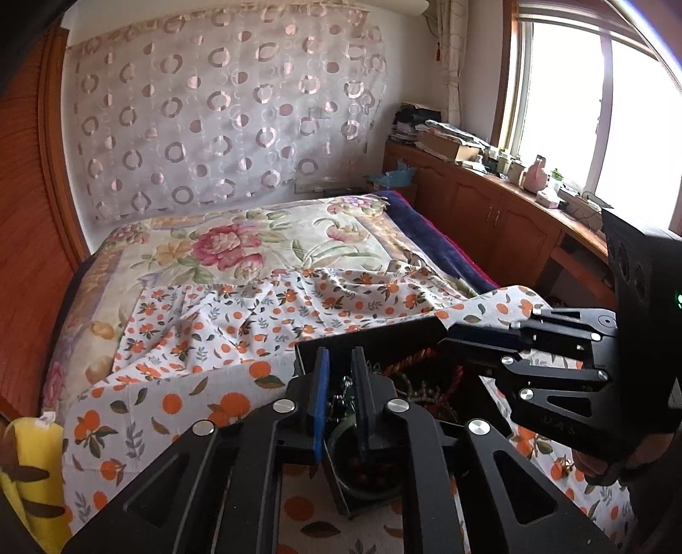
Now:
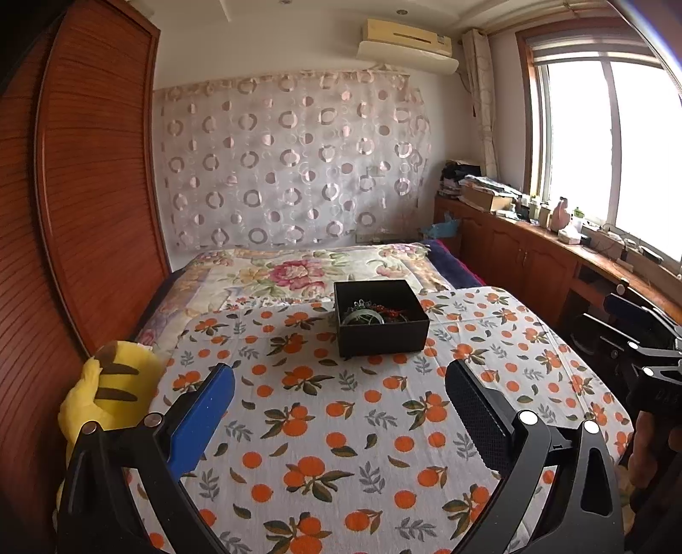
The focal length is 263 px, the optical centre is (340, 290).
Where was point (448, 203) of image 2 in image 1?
[401, 149]
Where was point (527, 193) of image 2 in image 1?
[495, 145]
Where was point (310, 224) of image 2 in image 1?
[242, 176]
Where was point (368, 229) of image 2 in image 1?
[309, 177]
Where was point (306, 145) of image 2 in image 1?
[239, 85]
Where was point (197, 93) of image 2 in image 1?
[117, 40]
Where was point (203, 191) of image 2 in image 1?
[120, 151]
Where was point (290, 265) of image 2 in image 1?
[217, 233]
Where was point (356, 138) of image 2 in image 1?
[298, 76]
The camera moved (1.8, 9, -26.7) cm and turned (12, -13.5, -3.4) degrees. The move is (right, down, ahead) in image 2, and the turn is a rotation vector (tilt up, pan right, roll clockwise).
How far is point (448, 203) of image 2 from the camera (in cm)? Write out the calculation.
In image 1: (401, 149)
Lens distortion: too large to triangulate
Depth by eye ≈ 203.7 cm
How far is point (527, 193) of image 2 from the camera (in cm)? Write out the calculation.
In image 1: (495, 145)
Lens distortion: too large to triangulate
Depth by eye ≈ 155.2 cm
